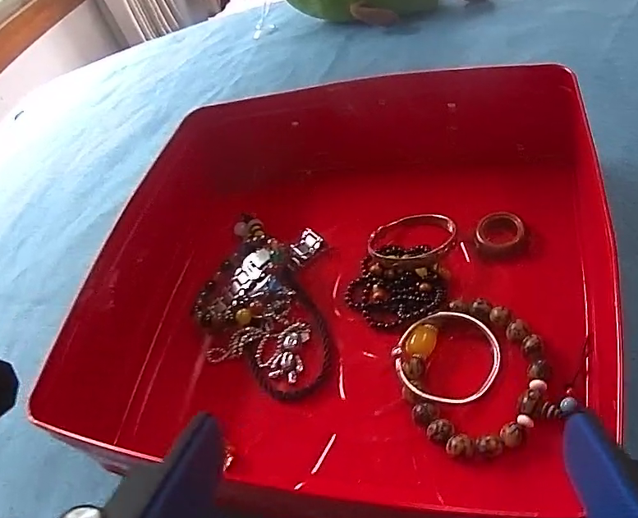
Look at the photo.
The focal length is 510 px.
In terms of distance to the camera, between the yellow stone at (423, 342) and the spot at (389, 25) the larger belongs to the spot at (389, 25).
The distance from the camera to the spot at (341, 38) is 18.9 inches.
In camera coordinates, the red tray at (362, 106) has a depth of 11.8 inches.
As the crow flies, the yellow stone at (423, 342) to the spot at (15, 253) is 16.7 inches.
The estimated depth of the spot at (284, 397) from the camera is 9.5 inches.
